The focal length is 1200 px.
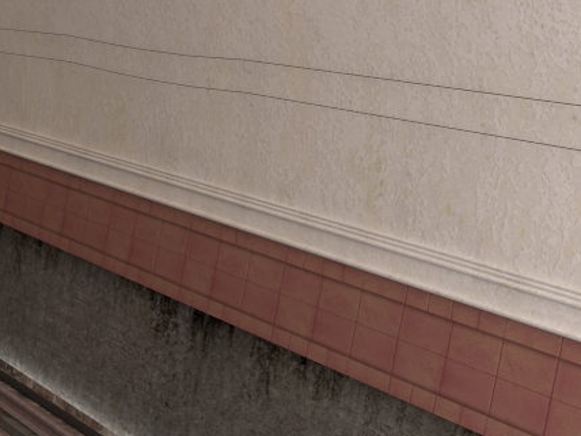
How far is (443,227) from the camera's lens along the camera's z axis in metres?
7.10

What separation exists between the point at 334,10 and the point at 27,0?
14.8 ft

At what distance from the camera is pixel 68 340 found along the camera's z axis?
10.7 meters

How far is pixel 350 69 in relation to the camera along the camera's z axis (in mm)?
7605

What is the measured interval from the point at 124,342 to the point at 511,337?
4198 millimetres

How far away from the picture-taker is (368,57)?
7.43 metres

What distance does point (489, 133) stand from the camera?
22.2ft

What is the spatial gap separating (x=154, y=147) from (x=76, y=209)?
1.31 m

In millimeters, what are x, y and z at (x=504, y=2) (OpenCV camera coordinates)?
(1136, -1148, 6360)

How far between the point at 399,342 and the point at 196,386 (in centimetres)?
230

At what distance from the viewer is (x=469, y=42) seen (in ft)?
22.0

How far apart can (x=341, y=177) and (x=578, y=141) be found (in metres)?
1.96

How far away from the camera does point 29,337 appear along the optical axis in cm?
1124

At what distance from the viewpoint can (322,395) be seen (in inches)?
314

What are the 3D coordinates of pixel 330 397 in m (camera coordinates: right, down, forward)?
(0.26, 1.17, 7.92)

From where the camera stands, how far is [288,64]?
812 cm

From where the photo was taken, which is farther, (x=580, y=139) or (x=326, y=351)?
(x=326, y=351)

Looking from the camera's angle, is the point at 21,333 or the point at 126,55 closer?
the point at 126,55

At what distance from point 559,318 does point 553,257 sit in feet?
1.07

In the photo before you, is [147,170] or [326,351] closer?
[326,351]

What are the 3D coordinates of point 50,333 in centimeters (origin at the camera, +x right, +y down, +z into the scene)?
(-217, 104, 1093)

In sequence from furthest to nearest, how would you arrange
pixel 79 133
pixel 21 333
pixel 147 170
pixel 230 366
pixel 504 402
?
pixel 21 333 > pixel 79 133 > pixel 147 170 > pixel 230 366 > pixel 504 402

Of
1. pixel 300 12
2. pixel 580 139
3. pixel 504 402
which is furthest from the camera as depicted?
pixel 300 12
